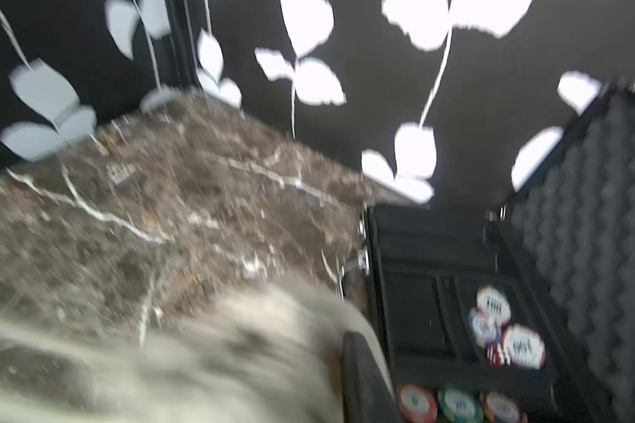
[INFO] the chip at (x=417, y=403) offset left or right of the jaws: 9.4 cm to the right
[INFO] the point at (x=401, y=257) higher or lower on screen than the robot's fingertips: higher
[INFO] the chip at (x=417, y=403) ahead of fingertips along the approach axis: 9.6 cm
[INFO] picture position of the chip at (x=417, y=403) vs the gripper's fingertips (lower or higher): lower
